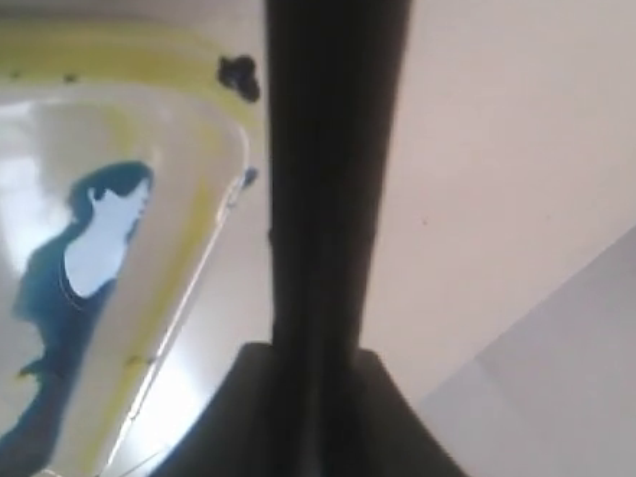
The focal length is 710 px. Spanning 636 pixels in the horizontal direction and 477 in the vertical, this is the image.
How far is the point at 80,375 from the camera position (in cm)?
17.4

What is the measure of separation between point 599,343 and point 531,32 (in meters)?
0.369

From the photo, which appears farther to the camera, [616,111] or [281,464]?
[616,111]

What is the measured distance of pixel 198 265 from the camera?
15.9cm

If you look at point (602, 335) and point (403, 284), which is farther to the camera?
point (602, 335)

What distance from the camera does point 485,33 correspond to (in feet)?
0.495

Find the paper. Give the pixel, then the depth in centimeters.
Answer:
(551, 121), 21.1 centimeters

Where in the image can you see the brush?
(329, 152)

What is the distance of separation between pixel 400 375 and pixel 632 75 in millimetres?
234

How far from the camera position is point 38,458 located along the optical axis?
7.93 inches

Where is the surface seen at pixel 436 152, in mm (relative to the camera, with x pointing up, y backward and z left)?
(22, -185, -31)

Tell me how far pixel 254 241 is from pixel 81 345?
0.152ft

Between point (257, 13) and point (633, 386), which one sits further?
point (633, 386)

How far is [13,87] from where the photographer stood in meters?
0.095

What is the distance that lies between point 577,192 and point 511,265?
2.16 inches

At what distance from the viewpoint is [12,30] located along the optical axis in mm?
86

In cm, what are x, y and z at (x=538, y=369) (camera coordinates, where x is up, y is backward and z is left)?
(-9.5, -51.3, -15.9)

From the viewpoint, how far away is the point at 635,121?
0.842 ft

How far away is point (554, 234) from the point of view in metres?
0.328
